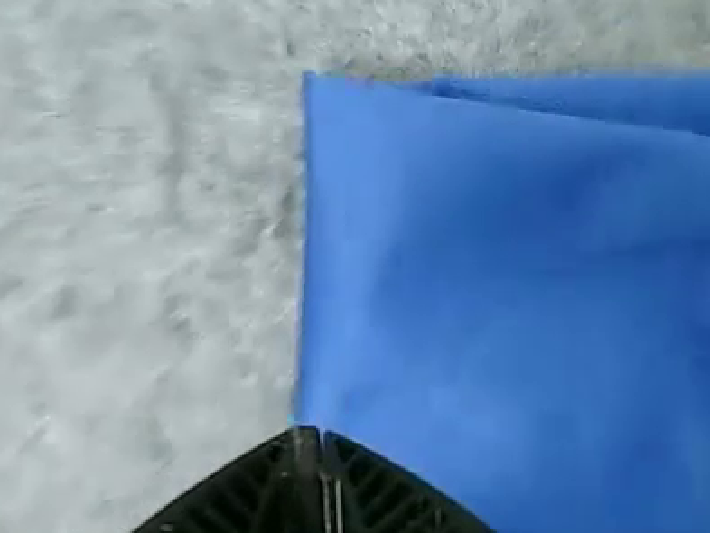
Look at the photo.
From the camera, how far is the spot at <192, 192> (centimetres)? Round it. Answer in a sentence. In this image, the depth of the spot at <192, 192> is roughly 23 centimetres.
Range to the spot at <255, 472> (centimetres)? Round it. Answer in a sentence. The distance between the camera and the spot at <255, 472> comes out to 12 centimetres.
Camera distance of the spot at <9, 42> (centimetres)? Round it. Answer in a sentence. The image puts the spot at <9, 42> at a depth of 23 centimetres.
